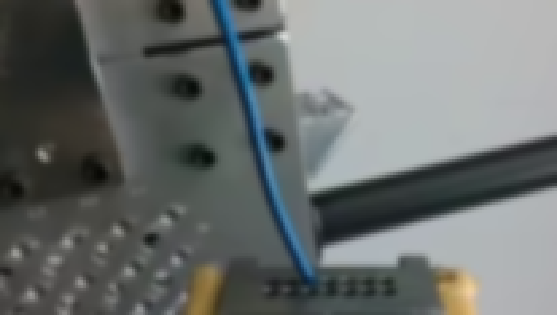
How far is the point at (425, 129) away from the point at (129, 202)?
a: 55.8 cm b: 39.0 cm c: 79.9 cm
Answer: c: 79.9 cm
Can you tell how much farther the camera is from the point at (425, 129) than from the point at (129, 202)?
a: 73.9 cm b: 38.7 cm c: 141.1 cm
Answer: a: 73.9 cm
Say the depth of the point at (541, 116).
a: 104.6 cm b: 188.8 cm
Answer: a: 104.6 cm
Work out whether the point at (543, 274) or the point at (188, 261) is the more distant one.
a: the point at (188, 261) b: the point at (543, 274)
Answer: b: the point at (543, 274)
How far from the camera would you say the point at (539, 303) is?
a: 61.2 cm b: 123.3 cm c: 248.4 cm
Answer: b: 123.3 cm
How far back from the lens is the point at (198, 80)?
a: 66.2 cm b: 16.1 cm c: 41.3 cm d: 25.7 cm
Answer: d: 25.7 cm
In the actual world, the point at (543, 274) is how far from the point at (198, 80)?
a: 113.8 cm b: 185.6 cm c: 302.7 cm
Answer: a: 113.8 cm
